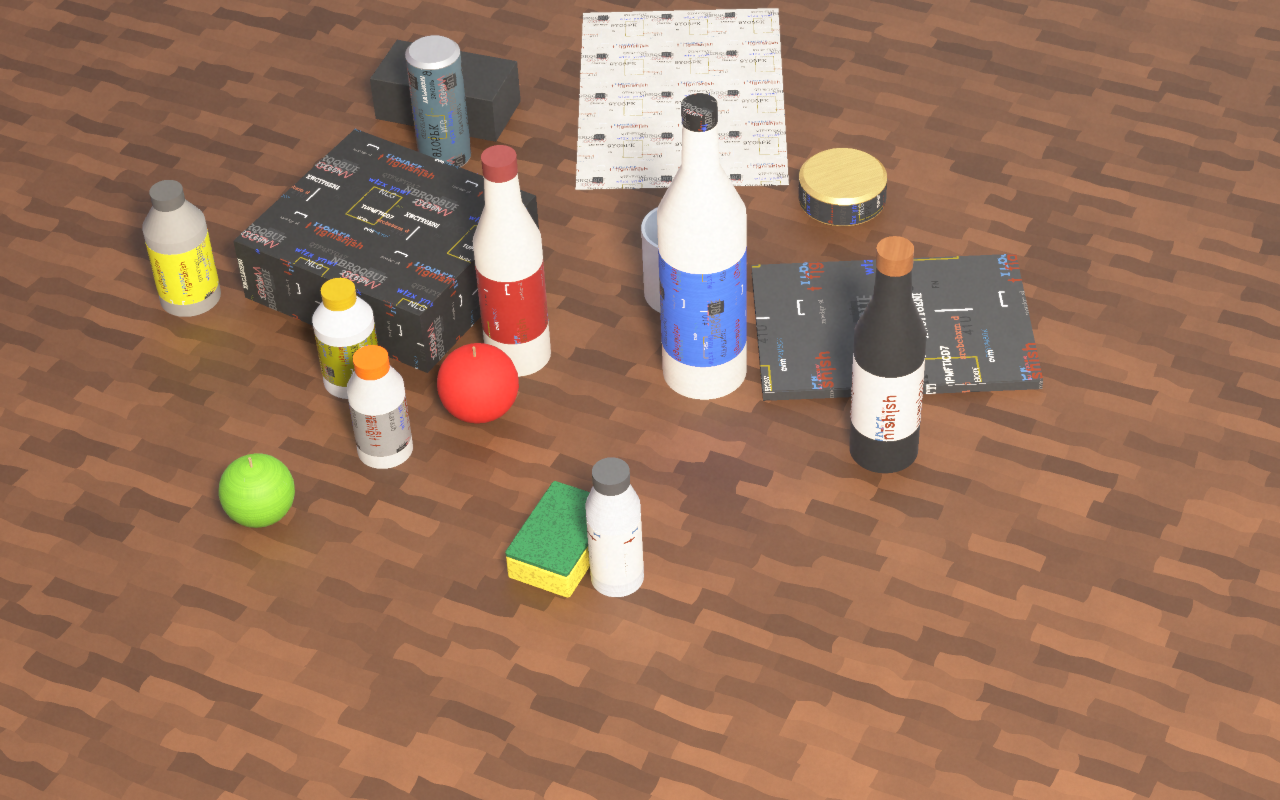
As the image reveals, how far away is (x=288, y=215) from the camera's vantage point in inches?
84.55

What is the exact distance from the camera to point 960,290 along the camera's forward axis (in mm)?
2133

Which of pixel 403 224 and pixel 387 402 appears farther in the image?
pixel 403 224

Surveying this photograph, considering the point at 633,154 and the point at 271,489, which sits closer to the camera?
the point at 271,489

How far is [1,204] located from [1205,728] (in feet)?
4.154

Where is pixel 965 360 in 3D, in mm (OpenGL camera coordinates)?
(292, 35, -2067)

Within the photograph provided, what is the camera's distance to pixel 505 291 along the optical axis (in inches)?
79.33

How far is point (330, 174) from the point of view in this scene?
2188 mm

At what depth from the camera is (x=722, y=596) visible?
1.896 metres

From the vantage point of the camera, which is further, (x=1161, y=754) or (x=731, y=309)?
(x=731, y=309)

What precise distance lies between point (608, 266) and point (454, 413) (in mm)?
255

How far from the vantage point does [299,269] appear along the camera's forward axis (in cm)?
209.8

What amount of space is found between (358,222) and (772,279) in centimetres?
38.9

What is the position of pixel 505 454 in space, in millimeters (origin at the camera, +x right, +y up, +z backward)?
(-118, -48, -2019)

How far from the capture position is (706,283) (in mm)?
1961

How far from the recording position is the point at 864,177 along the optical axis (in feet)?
7.271

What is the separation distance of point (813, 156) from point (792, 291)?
17.2 cm

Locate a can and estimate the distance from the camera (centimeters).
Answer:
(438, 99), 223.1 centimeters

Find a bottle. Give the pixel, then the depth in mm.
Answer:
(888, 366), 1897 mm
